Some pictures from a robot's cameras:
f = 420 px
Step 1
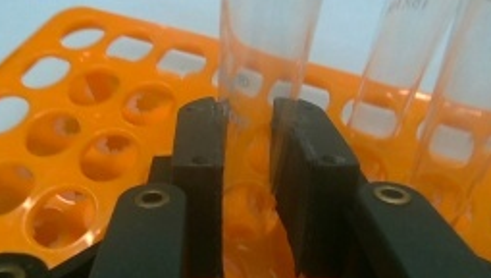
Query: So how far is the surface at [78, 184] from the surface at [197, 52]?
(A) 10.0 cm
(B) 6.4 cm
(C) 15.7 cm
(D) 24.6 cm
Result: (B)
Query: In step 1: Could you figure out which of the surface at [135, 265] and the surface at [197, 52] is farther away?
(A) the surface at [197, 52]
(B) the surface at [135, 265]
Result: (A)
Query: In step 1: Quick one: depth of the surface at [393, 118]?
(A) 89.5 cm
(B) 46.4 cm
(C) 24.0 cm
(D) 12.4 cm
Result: (D)
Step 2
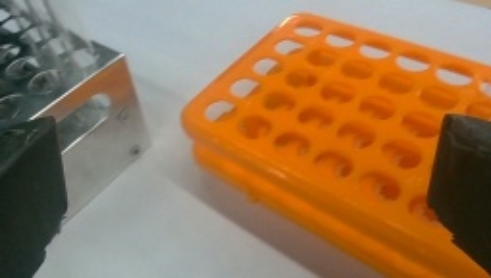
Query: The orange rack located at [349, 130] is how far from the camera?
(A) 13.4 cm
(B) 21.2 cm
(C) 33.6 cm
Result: (B)
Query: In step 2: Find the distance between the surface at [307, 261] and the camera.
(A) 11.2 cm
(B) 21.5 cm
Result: (B)
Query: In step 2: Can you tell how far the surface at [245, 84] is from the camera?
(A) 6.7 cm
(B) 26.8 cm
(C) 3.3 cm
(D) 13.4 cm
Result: (B)
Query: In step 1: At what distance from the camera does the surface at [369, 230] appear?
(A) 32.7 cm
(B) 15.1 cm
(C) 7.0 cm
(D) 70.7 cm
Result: (C)
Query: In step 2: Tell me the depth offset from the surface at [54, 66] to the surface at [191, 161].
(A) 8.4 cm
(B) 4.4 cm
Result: (B)
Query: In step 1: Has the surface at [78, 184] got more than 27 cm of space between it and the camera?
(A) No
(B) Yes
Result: (A)
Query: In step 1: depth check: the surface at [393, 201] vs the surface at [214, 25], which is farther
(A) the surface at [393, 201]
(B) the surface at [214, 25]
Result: (B)
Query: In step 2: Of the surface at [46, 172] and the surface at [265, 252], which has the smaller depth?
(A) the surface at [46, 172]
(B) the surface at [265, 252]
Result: (A)
